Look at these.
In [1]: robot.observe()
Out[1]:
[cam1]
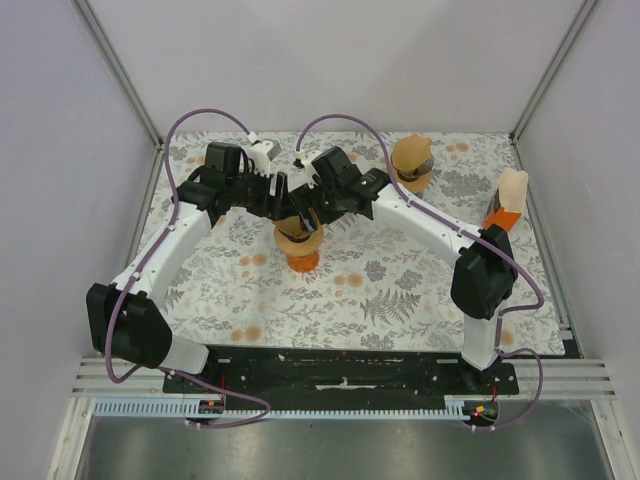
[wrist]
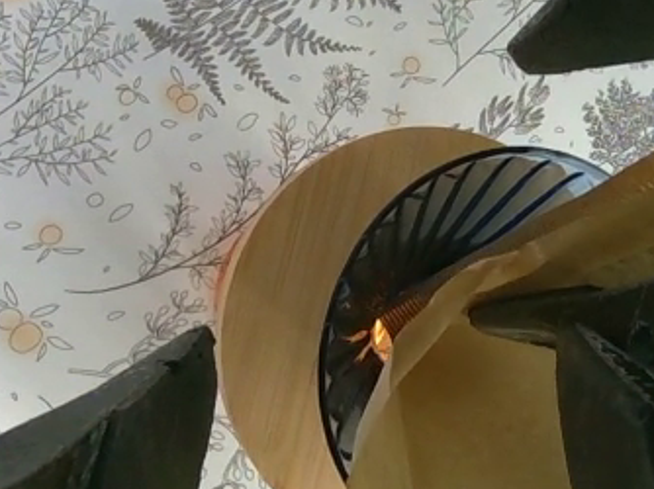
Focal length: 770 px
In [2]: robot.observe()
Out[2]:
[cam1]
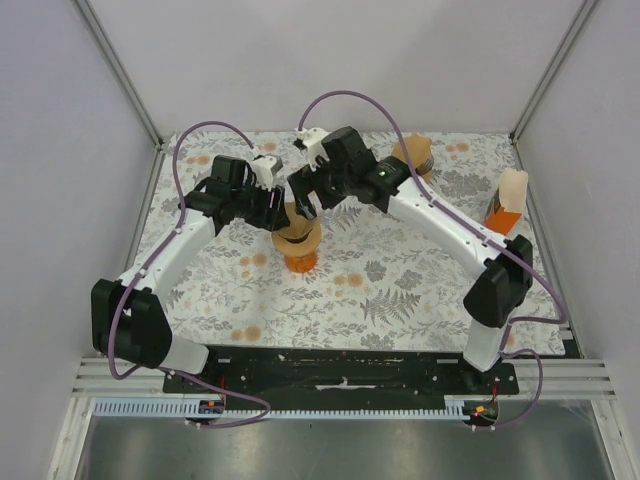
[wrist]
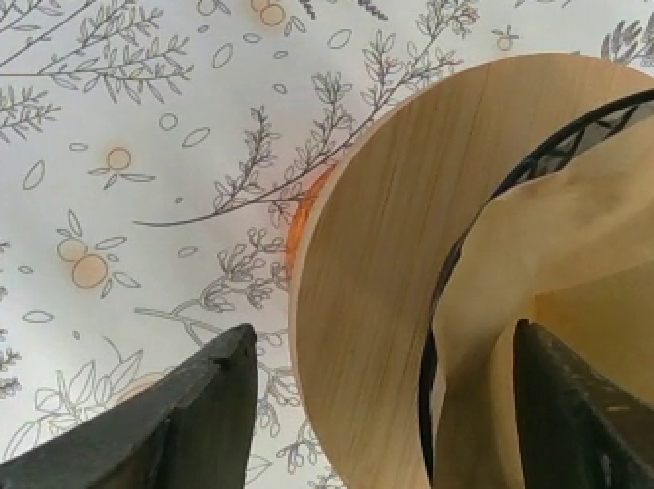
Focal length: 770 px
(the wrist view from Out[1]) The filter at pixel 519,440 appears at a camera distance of 17.9 centimetres.
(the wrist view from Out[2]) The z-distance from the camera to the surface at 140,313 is 29.3 centimetres.
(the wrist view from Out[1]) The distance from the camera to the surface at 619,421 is 10.4 centimetres.
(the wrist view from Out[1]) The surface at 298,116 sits 34.9 centimetres from the camera.
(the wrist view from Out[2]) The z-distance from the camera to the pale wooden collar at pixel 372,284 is 16.2 centimetres.
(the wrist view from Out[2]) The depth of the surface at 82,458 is 8.7 centimetres.
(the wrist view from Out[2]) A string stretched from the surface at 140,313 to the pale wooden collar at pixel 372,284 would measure 15.3 centimetres.
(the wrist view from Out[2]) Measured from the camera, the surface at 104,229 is 28.8 centimetres away.
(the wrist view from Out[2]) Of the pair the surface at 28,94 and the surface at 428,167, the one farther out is the surface at 28,94.
